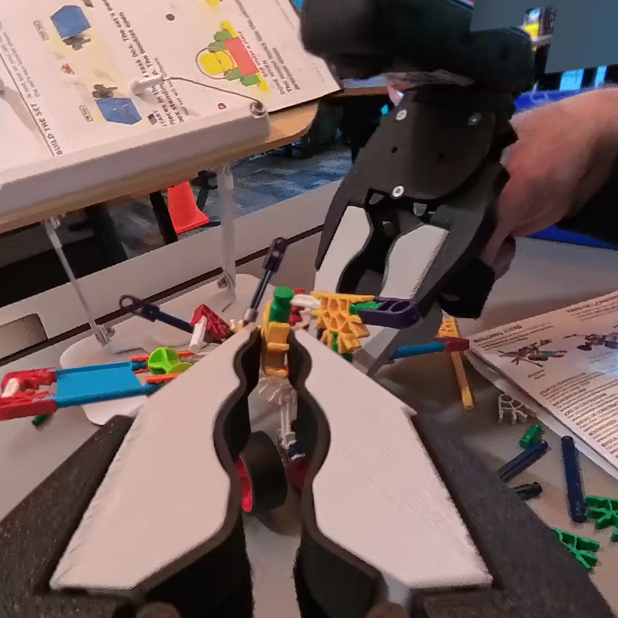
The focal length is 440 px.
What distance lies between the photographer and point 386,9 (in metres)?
0.172

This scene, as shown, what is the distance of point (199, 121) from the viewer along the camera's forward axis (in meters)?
0.328

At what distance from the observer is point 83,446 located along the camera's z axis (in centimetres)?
8.1

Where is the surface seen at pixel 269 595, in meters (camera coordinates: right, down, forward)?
(-0.020, 0.142, 0.197)

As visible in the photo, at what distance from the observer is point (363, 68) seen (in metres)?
0.199

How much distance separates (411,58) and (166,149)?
0.190m

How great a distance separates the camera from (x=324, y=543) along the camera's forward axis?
0.065 m

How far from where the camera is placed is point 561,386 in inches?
10.86

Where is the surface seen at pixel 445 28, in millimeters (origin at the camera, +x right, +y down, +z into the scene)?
(51, -104, 192)

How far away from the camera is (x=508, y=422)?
277mm

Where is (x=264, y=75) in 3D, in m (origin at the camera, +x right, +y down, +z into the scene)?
(-0.039, -0.183, 0.388)

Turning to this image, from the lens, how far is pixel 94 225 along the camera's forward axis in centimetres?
138.0

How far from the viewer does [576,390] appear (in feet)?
0.888

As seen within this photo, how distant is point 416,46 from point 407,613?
0.192 m

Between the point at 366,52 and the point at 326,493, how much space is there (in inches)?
6.48
